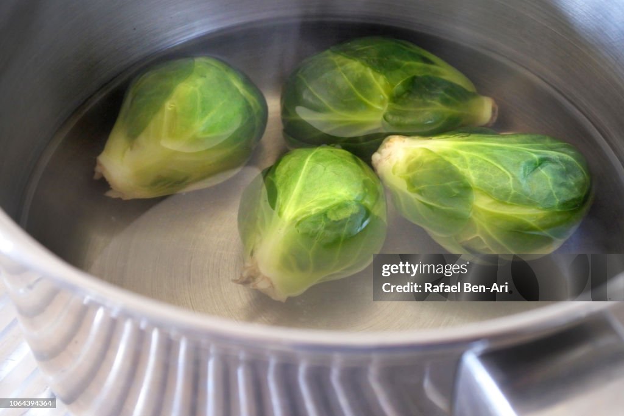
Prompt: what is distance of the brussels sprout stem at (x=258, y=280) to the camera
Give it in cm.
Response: 18.3cm.

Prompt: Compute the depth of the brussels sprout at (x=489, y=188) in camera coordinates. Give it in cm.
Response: 18.8cm.

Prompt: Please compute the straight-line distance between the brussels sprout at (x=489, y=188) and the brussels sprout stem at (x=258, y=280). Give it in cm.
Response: 5.4cm.

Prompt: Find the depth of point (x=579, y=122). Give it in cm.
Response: 22.3cm.

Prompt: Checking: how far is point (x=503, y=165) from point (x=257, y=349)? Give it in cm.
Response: 8.6cm.

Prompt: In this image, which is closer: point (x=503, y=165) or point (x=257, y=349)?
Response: Point (x=257, y=349).

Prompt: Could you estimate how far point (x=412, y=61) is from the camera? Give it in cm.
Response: 21.1cm.

